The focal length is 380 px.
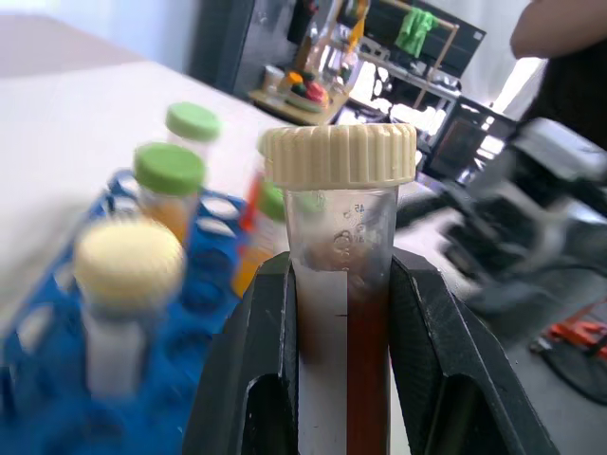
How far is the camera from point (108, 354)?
14.8 centimetres

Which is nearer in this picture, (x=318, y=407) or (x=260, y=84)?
(x=318, y=407)

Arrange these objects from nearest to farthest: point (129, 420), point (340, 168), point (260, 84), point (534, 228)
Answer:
point (340, 168) < point (129, 420) < point (534, 228) < point (260, 84)

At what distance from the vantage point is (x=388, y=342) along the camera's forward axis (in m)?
0.087

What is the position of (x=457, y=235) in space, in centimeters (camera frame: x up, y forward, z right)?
(-0.5, 27.7, 11.4)

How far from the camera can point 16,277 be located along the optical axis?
23.7 cm

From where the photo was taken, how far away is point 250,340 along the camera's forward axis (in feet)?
0.207

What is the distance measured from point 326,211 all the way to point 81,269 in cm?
9.6

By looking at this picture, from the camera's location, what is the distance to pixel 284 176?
78mm

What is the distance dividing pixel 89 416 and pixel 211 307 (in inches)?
3.26

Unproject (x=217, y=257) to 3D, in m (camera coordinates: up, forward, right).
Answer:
(-0.020, 0.258, -0.059)

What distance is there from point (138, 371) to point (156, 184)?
3.45 inches

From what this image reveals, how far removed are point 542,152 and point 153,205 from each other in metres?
0.230

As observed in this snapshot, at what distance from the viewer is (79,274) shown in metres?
0.127

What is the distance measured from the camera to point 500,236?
259 millimetres

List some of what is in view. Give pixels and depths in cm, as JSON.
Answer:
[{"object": "cream-capped tube", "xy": [345, 285], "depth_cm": 7.9}, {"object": "blue rack", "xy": [58, 399], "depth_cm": 15.2}]

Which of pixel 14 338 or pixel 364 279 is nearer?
pixel 364 279

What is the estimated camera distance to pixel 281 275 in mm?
83
